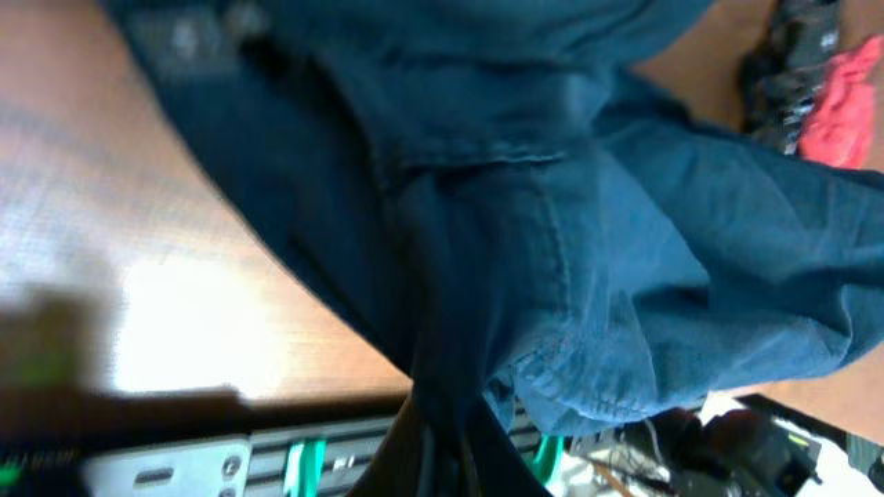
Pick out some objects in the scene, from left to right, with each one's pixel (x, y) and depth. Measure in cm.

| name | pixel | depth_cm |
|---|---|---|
| black patterned cloth | [781, 82] | 51.4 |
| red cloth | [839, 130] | 55.6 |

